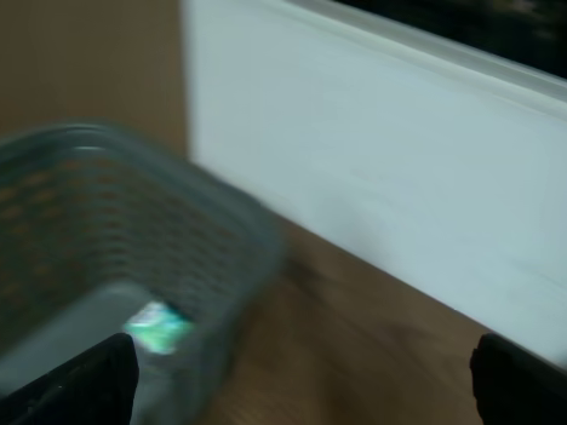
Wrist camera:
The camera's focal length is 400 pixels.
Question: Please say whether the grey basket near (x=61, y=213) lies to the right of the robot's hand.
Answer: no

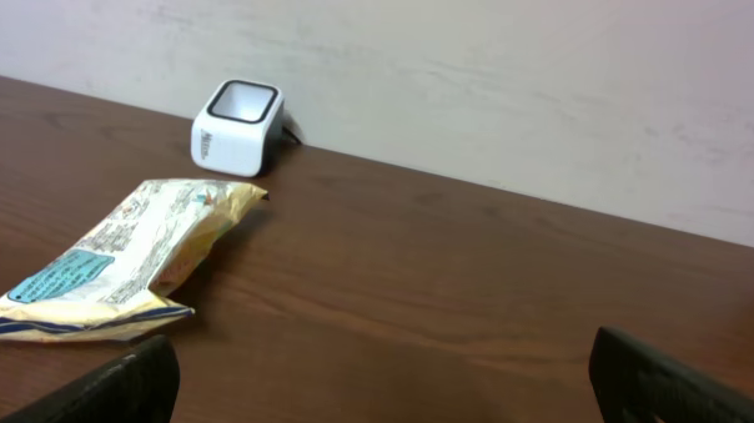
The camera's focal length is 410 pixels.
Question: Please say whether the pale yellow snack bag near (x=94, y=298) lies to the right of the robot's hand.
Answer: no

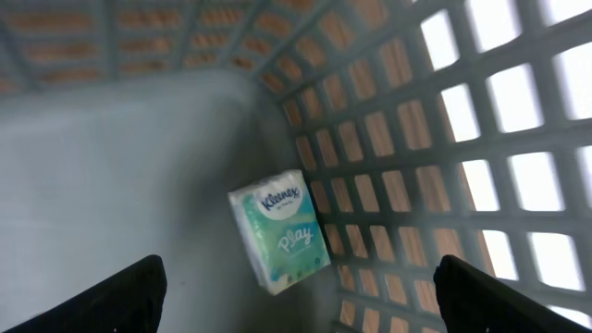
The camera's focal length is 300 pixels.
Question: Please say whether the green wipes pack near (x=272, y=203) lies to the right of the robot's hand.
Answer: no

